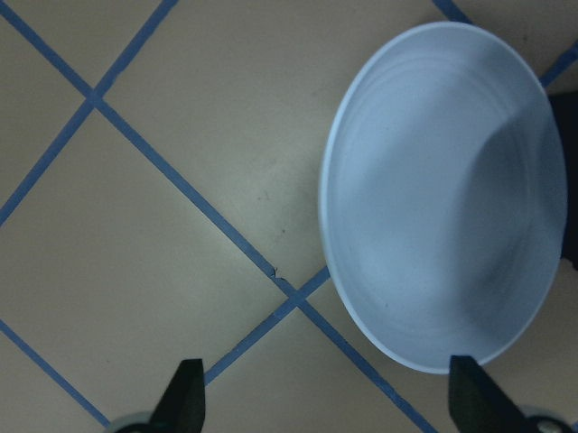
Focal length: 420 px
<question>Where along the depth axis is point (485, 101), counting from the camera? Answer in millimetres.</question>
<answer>~268 millimetres</answer>
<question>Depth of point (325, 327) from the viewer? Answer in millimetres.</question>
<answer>~349 millimetres</answer>
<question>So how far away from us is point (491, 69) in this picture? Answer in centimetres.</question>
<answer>~25.3 centimetres</answer>
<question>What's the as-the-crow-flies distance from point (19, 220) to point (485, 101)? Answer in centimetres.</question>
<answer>~38.0 centimetres</answer>
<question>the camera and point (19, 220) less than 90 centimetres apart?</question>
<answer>yes</answer>
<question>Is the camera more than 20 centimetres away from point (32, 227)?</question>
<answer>yes</answer>
